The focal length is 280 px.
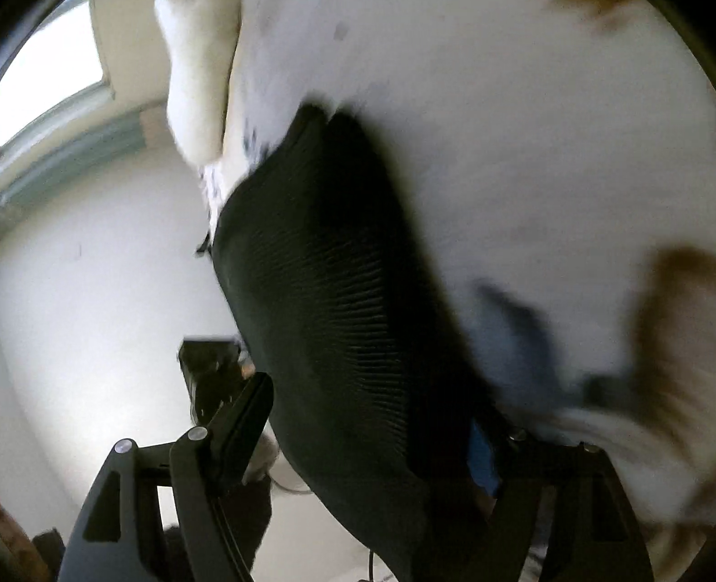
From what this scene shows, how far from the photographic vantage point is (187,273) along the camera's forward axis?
70.84 inches

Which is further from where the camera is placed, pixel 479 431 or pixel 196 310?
pixel 196 310

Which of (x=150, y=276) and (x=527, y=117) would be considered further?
(x=150, y=276)

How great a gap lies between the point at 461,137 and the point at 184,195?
2.292m

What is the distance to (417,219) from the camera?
0.089m

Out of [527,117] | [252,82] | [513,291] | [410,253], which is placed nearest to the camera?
[527,117]

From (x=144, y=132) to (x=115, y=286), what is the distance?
1.119 meters

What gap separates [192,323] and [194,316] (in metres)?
0.061

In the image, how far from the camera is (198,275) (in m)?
1.840

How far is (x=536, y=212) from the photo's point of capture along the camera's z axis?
54 millimetres

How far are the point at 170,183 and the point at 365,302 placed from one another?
91.87 inches

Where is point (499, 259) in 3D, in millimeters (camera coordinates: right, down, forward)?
(38, -9, 68)

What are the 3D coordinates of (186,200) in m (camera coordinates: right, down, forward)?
(-1.307, -0.710, 1.780)

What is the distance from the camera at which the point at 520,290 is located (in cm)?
6.5

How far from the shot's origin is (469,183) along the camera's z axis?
6.7 centimetres

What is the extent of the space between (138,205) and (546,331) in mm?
2419

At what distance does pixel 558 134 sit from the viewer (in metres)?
0.042

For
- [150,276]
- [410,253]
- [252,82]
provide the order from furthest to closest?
[150,276], [252,82], [410,253]

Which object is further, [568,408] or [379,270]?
[379,270]

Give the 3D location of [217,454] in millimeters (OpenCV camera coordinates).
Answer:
(-41, 47, 64)

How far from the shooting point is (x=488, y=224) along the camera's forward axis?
6.7 cm

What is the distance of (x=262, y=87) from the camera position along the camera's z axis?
0.149m

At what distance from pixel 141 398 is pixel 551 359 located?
2187 mm
